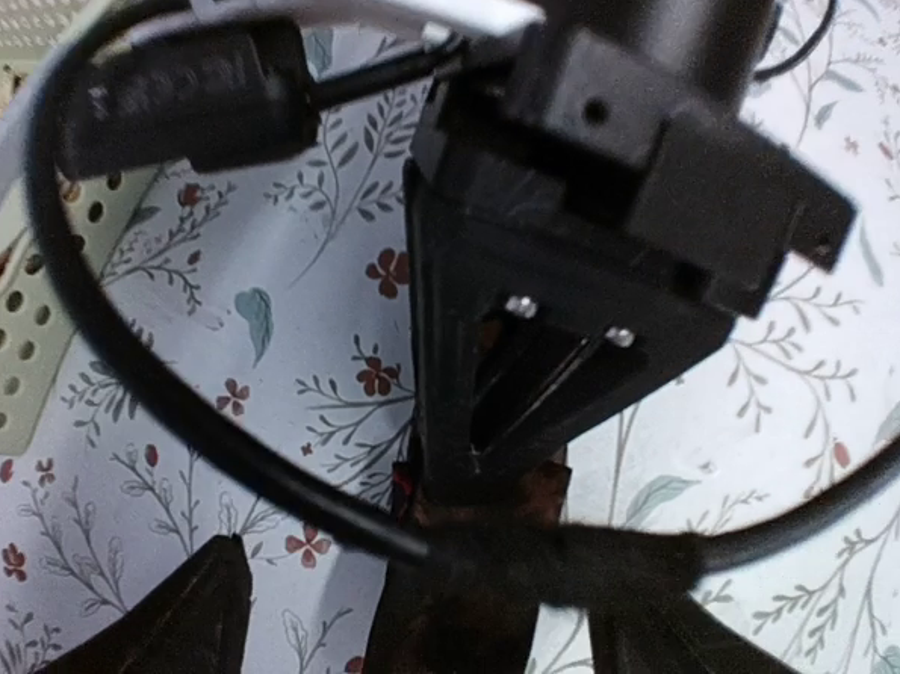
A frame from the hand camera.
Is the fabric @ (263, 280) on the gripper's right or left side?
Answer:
Left.
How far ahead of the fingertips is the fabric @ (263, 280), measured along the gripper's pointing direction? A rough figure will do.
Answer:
0.10 meters.
